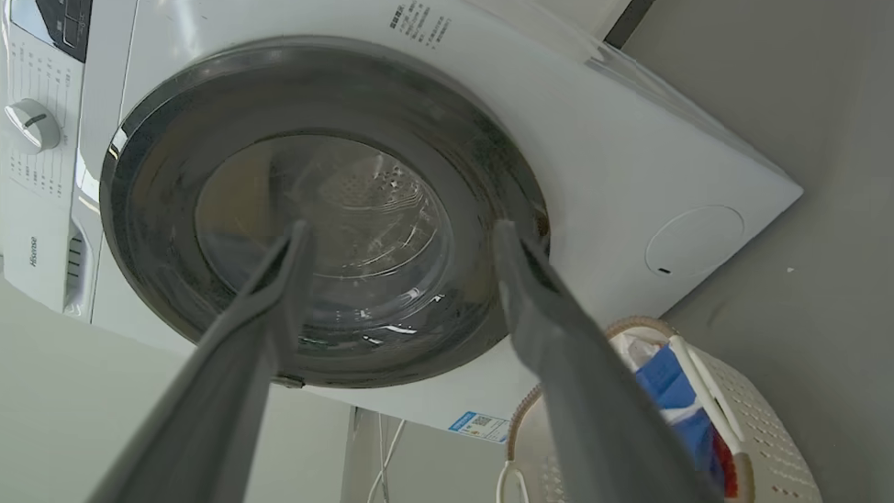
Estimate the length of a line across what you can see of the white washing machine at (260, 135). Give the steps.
Physical span ≈ 81.4 cm
Edges: (6, 55), (706, 276)
Apparent span = √((706 - 6)² + (276 - 55)²) = 734 px
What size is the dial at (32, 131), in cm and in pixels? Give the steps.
Physical span ≈ 5.2 cm
Edges: (18, 102), (42, 151)
Apparent span = √((42 - 18)² + (151 - 102)²) = 55 px
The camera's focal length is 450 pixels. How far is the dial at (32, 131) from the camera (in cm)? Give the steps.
Depth = focal length × physical span / apparent span = 450 × 5.2 / 55 = 42.5 cm
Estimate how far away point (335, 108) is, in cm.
40.0
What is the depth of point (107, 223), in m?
0.480
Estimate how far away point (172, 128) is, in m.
0.413
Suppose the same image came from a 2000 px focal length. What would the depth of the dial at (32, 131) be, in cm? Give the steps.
Depth = focal length × physical span / apparent span = 2000 × 5.2 / 55 = 189.1 cm
